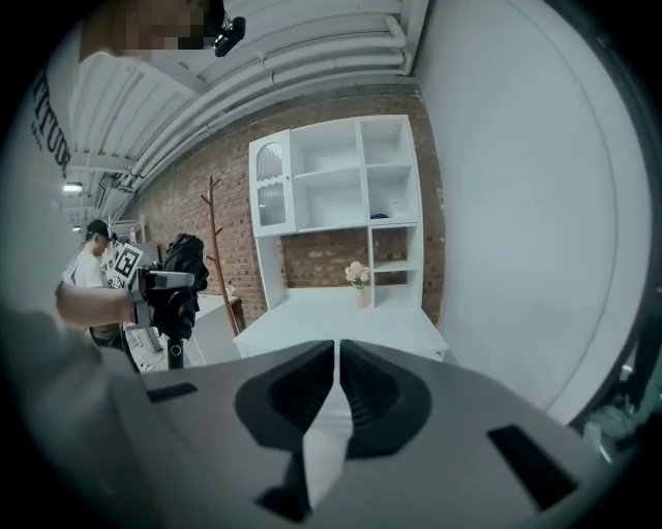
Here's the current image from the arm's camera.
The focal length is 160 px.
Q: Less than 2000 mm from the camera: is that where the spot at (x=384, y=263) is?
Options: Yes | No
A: Yes
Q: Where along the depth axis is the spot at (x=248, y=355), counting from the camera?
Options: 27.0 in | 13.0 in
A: 27.0 in
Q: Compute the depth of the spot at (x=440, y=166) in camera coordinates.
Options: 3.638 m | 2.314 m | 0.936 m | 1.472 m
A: 0.936 m
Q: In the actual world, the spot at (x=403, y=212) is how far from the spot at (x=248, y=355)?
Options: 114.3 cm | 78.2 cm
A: 114.3 cm
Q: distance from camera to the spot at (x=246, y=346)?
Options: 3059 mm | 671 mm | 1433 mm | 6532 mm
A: 671 mm
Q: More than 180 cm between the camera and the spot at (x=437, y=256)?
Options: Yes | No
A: No
